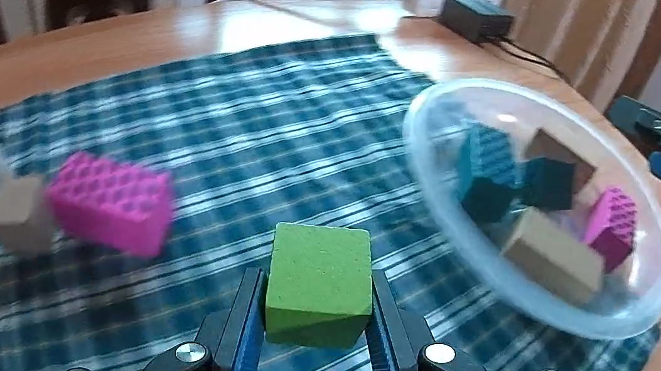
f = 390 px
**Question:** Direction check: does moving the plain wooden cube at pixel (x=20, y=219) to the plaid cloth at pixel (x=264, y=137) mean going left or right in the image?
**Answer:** right

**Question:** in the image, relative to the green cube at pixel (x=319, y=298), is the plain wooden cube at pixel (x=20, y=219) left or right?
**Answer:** left

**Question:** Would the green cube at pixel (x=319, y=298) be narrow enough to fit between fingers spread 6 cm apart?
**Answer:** yes

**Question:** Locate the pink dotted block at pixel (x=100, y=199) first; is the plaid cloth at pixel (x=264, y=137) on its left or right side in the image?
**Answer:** right

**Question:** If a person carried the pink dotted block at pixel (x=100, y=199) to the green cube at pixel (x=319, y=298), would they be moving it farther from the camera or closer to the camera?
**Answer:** closer

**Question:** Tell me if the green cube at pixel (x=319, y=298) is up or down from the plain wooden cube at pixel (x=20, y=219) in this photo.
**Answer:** down

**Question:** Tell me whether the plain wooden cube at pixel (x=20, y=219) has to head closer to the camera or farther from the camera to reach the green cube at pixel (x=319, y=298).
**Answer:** closer

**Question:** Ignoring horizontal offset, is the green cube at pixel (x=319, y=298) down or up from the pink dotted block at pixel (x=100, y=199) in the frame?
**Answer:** down

